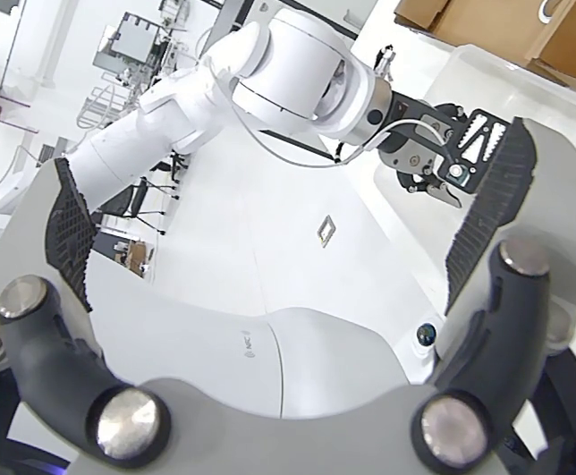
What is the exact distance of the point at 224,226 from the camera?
379.9cm

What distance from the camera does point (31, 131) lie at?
574.4 cm

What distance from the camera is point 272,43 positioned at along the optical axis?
346mm

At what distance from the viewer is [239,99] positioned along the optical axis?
38.1 centimetres

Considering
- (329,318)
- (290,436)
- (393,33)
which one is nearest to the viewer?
(290,436)

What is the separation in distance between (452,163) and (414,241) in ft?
0.797

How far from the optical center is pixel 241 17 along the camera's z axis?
3.090ft

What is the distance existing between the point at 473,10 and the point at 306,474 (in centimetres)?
67.6

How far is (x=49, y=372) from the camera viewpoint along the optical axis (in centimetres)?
7.0

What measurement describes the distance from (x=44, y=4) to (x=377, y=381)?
20.720 feet

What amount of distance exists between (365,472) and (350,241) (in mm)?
1998

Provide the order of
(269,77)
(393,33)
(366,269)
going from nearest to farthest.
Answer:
(269,77) < (393,33) < (366,269)

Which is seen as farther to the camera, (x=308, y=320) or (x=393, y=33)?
(x=393, y=33)

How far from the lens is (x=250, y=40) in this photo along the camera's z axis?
13.54 inches

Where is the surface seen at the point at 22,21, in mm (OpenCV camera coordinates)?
(-3507, -2728, 5065)

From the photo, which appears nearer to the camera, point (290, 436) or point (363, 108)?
point (290, 436)

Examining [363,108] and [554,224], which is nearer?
[554,224]

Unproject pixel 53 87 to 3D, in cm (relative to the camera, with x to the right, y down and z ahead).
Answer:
(-328.3, -199.3, 557.5)

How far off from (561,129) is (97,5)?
608.4 centimetres

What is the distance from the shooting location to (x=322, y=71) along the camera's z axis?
0.356m

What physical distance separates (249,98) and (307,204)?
2.131 m

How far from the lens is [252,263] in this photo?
121.24 inches

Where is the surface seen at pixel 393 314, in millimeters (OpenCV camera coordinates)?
(376, 292, 1706)
